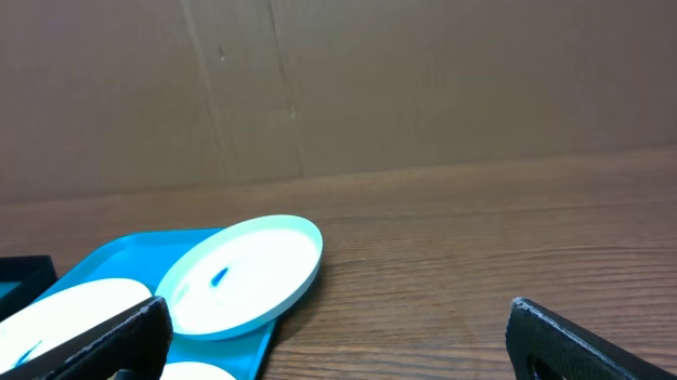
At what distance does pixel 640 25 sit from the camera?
478 mm

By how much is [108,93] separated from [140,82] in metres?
0.07

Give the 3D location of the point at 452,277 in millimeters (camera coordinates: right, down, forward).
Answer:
(117, 90, 362)

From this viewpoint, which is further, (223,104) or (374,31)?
(223,104)

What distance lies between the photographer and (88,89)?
0.63 meters

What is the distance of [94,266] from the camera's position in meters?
0.47

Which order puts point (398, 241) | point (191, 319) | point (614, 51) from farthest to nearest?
1. point (614, 51)
2. point (398, 241)
3. point (191, 319)

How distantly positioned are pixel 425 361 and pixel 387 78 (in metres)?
0.42

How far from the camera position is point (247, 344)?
0.32 meters

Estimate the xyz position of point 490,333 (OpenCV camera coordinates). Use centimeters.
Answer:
(12.7, 12.1, 29.5)

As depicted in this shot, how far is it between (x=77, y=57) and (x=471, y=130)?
691 mm

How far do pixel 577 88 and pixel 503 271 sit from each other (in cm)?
34.5

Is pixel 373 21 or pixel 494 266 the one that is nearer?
pixel 494 266

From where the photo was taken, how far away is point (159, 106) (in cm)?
62.8

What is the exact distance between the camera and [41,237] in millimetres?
587

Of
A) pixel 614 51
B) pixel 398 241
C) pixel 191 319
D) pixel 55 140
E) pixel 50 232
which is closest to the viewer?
pixel 191 319

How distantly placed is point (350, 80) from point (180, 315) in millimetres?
410

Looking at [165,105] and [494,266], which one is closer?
[494,266]

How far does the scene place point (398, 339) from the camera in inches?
11.98

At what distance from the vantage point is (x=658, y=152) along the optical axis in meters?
0.54

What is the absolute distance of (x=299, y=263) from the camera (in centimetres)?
39.2

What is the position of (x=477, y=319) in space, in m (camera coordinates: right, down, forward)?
(0.122, 0.114, 0.309)

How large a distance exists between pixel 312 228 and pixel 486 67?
0.36m
